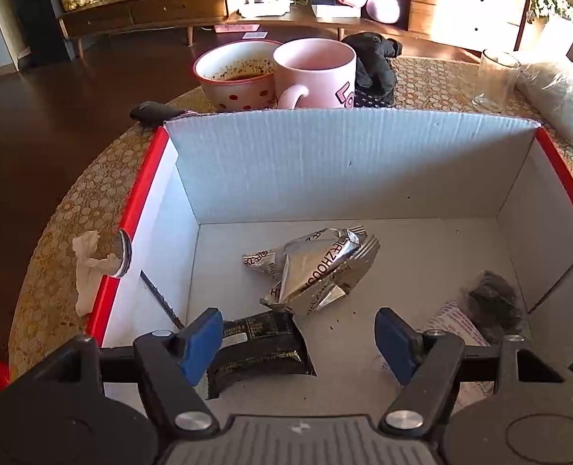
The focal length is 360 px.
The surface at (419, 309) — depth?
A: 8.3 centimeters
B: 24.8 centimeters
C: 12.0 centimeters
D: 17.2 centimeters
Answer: B
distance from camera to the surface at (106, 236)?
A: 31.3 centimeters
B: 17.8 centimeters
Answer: A
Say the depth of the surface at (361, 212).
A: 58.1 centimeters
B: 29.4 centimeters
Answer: B
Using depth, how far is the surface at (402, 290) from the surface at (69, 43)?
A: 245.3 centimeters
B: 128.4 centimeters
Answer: A
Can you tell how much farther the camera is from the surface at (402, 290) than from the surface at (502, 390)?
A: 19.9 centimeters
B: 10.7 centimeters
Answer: A
